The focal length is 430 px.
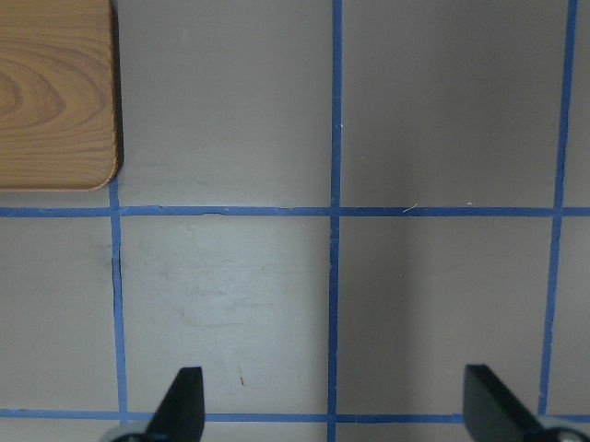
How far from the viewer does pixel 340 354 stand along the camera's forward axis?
48.2cm

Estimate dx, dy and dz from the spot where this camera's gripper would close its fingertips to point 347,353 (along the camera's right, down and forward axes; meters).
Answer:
(0.042, 0.092, 0.322)

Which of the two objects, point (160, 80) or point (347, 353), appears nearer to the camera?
point (160, 80)

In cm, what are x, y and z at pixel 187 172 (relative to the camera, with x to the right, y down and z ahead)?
(-12.1, -5.2, 46.2)

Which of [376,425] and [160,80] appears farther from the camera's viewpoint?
[376,425]

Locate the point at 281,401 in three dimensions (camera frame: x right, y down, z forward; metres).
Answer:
(-0.020, 0.208, 0.489)

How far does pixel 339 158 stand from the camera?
45.8cm

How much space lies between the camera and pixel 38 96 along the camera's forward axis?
452 millimetres

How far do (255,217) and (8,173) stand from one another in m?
0.273

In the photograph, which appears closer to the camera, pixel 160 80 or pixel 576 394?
pixel 160 80

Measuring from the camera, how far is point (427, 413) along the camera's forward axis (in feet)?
1.603

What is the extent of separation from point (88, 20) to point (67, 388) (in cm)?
40.8

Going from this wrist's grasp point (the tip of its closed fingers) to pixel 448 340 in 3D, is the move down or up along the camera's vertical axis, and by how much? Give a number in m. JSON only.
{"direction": "down", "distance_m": 0.077}

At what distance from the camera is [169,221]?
468 mm

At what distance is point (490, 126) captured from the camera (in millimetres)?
452

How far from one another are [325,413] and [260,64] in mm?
395

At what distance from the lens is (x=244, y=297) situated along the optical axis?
47.6 centimetres

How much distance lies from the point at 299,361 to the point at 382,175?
22.8 centimetres

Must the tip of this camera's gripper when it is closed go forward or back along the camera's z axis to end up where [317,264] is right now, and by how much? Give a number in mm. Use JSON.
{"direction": "forward", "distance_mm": 311}

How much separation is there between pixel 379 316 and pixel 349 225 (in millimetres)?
108

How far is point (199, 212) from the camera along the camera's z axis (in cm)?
46.6

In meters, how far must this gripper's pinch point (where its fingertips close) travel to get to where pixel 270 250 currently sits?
0.314

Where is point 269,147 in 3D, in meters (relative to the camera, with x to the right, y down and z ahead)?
(-0.032, -0.078, 0.458)

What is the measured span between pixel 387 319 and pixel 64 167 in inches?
15.38

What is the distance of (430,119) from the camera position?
452mm
